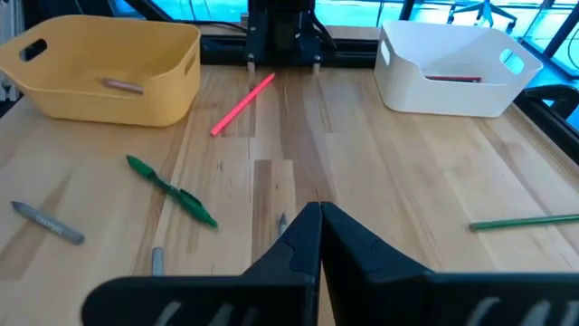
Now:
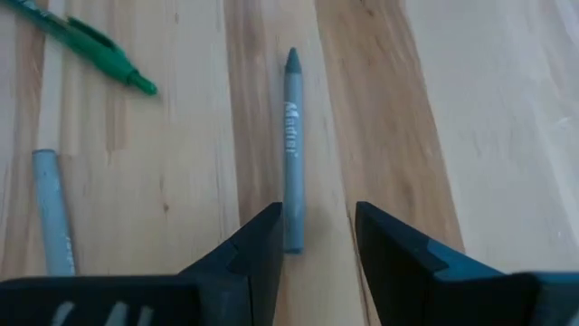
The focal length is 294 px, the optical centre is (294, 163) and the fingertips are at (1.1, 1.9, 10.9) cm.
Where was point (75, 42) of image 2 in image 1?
[181, 199]
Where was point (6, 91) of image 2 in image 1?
[142, 219]
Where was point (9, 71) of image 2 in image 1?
[145, 209]
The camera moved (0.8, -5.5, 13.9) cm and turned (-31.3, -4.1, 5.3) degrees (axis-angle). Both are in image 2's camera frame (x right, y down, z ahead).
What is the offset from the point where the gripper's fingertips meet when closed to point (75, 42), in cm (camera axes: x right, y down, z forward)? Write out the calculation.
Same point in image 1: (181, 199)
Lens distortion: small
Corrected for the turn = (181, 199) rotated by (31.3, 4.1, -5.3) degrees = (193, 42)
Disparity in x = 193 − 75 = 118 px
Pixels from centre = 193 − 294 = -101 px
Depth = (focal length × move right − pixels from centre × move ahead) / disparity = (294 × 0.8 − (-101) × 13.9) / 118 = (235.2 − (-1403.9)) / 118 = 1639.1 / 118 = 13.9 cm
Right of the camera ≈ -10.5 cm
Down from the camera ≈ -5.8 cm
Offset = (right, down, depth) − fingertips = (-10.5, -5.8, 13.9) − (1.1, 1.9, 10.9) = (-11.6, -7.7, 3.0) cm
If I closed now, would that point be between the fingertips? no
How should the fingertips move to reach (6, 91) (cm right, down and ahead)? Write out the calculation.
Same point in image 1: (142, 219)
Lens distortion: small
Corrected for the turn = (142, 219) rotated by (31.3, 4.1, -5.3) degrees = (161, 68)
Disparity in x = 161 − 6 = 155 px
Pixels from centre = 161 − 294 = -133 px
Depth = (focal length × move right − pixels from centre × move ahead) / disparity = (294 × 0.8 − (-133) × 13.9) / 155 = (235.2 − (-1848.7)) / 155 = 2083.9 / 155 = 13.4 cm
Right of the camera ≈ -13.3 cm
Down from the camera ≈ -3.3 cm
Offset = (right, down, depth) − fingertips = (-13.3, -3.3, 13.4) − (1.1, 1.9, 10.9) = (-14.4, -5.2, 2.5) cm
If I closed now, would that point be between the fingertips? no
